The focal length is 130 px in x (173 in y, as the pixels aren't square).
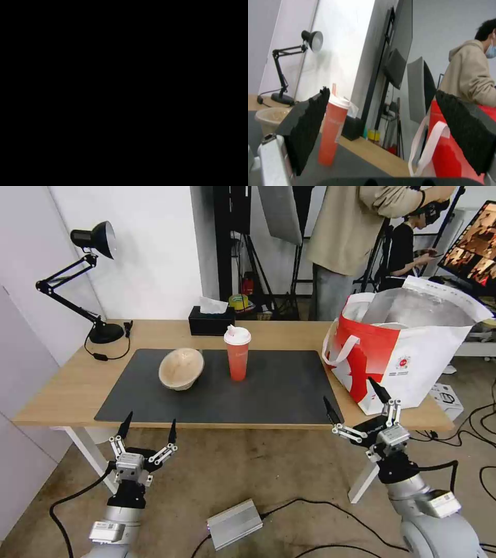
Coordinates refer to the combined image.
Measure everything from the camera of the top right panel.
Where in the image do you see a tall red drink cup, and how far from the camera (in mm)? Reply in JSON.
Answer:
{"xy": [331, 129], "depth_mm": 449}

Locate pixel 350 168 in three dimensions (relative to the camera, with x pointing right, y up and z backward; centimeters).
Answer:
(-8.1, -21.8, -49.5)

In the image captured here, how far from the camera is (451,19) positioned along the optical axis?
2.60 metres

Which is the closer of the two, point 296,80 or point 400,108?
point 296,80

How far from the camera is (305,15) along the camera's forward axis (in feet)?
3.71

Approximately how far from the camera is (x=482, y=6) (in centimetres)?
244.3

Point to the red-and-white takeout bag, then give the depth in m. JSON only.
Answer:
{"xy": [447, 146], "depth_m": 0.248}

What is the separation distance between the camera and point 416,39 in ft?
9.17

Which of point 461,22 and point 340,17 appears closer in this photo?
point 340,17

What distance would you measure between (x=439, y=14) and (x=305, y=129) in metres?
3.23

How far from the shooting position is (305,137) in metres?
0.09

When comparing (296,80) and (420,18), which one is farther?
(420,18)

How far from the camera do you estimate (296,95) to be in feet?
3.68

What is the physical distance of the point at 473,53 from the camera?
3.180 feet

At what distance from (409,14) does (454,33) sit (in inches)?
75.20

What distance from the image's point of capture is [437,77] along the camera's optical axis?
259.7 cm

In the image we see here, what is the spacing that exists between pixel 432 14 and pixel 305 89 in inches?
109.08

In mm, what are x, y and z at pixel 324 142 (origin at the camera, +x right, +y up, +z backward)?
(-168, -129, -450)

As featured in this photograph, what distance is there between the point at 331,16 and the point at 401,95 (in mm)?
2125
